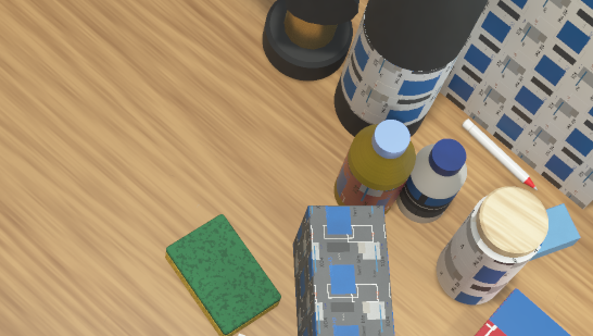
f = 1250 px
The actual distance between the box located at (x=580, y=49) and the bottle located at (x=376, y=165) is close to 0.19 m.
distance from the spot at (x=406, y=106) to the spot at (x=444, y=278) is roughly 0.16 m
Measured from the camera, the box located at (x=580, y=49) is 1.00 m away.
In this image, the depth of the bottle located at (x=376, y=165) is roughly 1.05 m.
